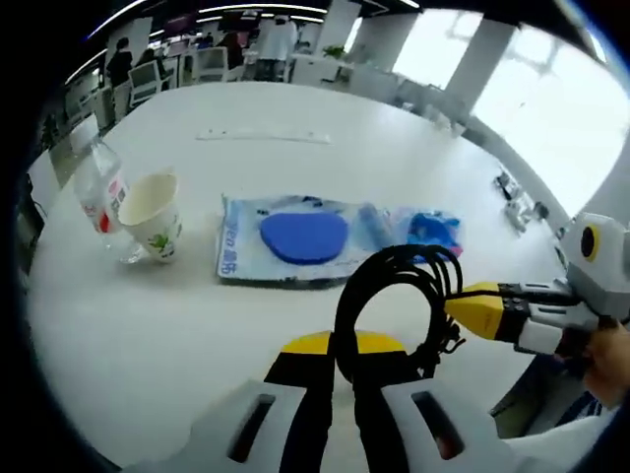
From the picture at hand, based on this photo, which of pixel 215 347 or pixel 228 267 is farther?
pixel 228 267

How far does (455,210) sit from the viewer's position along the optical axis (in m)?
0.42

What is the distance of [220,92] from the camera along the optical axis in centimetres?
52.3

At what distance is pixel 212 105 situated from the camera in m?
0.44

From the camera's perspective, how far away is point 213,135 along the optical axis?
346mm

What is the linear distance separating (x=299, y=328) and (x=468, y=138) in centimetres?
256.8

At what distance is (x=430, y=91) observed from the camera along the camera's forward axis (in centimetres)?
155.8

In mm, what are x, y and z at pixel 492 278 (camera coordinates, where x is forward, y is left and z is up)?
(327, -310, -69)

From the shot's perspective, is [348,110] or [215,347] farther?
[348,110]

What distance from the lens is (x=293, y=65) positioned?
6.444ft

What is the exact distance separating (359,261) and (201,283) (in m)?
0.18

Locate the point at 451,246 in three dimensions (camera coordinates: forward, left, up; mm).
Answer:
(323, -198, -6)

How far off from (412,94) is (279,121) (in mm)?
2067

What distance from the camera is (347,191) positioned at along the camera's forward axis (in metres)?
0.34

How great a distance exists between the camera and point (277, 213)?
257 mm

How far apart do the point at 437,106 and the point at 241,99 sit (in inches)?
80.49

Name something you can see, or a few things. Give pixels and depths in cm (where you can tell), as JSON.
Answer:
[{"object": "paper cup", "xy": [153, 215]}, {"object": "white desk", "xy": [295, 108], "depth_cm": 51.7}, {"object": "plastic bottle", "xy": [98, 187]}, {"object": "black coiled cable", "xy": [389, 301]}]

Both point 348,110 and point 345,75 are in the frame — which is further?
point 345,75
